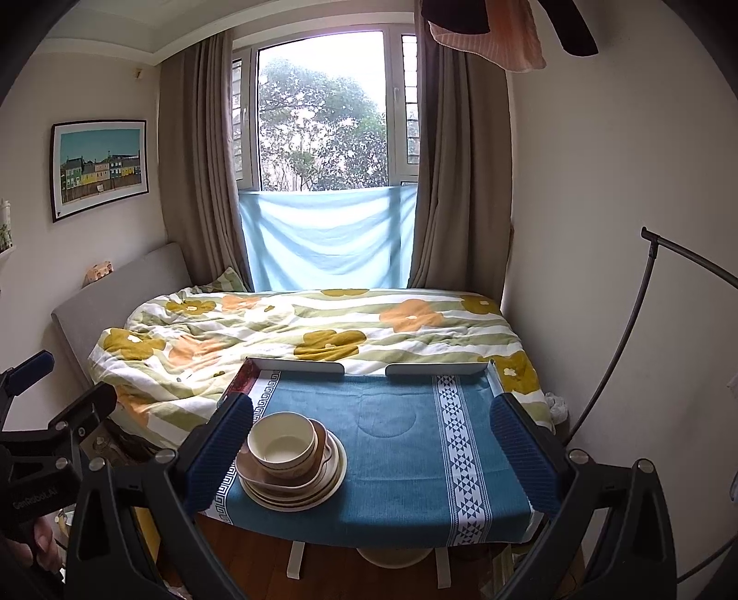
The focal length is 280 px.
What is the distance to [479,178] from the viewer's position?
4.299 ft

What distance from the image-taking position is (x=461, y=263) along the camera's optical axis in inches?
60.89

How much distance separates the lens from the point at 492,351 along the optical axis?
102.9cm

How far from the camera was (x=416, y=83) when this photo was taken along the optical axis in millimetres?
1303

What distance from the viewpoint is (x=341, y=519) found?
0.35 metres

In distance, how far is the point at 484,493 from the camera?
14.75 inches

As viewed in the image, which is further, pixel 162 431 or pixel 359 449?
pixel 162 431

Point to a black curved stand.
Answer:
(635, 318)

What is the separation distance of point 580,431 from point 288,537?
0.91 metres

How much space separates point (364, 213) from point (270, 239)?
2.045ft

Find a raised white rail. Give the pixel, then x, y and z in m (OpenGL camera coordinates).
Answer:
[407, 370], at (0.091, -0.135, -0.670)

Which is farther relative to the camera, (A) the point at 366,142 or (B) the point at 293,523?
(A) the point at 366,142

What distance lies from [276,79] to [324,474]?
7.052ft

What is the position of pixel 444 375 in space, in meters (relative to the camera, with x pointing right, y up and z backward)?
(0.182, -0.150, -0.667)

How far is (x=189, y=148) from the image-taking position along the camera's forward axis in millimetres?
1357

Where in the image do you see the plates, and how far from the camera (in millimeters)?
(294, 485), 343 millimeters

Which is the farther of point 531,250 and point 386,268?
point 386,268

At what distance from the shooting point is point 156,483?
2.09 inches

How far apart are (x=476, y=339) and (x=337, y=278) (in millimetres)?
989

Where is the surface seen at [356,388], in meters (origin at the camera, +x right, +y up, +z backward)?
(-0.032, -0.174, -0.644)
